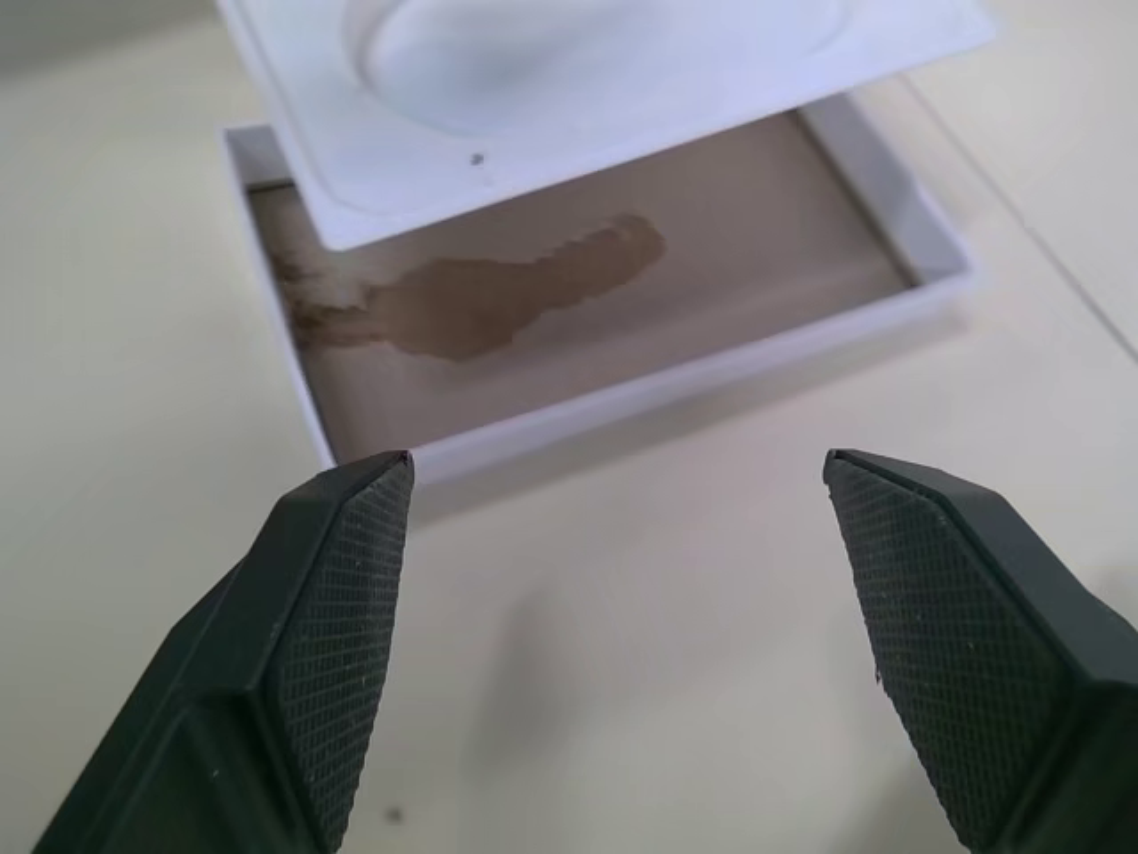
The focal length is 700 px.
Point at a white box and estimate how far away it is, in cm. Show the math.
Pixel: (546, 315)
Opposite edges: (267, 308), (973, 271)
Span in pixels = sqrt((973 - 267)**2 + (308 - 271)**2) = 707 px
Actual span ~ 20.0 cm
Depth = focal length * actual span / span in pixels = 700 * 20.0 / 707 = 19.8 cm
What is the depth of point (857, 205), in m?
0.230
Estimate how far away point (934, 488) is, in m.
0.078
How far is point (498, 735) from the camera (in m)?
0.146
